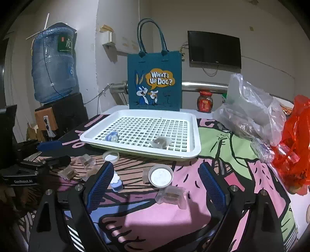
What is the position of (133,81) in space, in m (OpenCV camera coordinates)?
(-0.109, -0.238, 0.550)

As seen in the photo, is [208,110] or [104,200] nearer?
[104,200]

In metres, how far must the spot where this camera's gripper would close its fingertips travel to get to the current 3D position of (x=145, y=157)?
0.147

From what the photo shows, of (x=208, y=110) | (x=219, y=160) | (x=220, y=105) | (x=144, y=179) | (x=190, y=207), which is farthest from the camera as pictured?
(x=220, y=105)

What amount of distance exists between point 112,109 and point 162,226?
64.5cm

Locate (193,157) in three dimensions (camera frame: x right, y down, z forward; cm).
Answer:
(7.1, 5.2, 21.8)

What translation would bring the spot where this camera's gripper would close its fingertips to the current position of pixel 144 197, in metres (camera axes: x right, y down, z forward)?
(-0.020, 0.076, 0.047)

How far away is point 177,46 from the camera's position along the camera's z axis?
1.347 meters

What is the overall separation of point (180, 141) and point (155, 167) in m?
0.133

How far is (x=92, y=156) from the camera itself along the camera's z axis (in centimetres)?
27.2

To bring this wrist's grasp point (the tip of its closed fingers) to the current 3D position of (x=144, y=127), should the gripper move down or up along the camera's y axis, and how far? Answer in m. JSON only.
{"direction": "up", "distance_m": 0.045}

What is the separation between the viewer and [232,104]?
1.227 feet

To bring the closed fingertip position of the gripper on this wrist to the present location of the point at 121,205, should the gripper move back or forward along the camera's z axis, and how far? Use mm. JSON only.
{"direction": "forward", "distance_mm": 30}

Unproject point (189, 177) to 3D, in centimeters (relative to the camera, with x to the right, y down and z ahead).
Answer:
(6.4, 9.1, 21.1)

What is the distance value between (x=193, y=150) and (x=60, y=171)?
31.8 cm

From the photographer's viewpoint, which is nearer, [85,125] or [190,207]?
[190,207]

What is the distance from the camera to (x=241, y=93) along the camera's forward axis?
29.3 centimetres

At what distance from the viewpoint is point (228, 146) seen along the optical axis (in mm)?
287

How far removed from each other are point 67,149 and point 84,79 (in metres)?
0.466

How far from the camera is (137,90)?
56.8 centimetres

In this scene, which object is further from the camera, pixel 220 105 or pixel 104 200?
pixel 220 105

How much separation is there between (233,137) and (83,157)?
1.435 feet

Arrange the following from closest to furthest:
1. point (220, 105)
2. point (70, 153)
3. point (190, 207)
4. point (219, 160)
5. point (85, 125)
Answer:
point (190, 207) → point (219, 160) → point (70, 153) → point (85, 125) → point (220, 105)

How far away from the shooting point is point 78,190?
0.208 ft

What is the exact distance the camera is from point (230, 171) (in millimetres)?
207

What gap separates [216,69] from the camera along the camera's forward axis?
1.350m

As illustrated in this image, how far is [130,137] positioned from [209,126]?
28.4cm
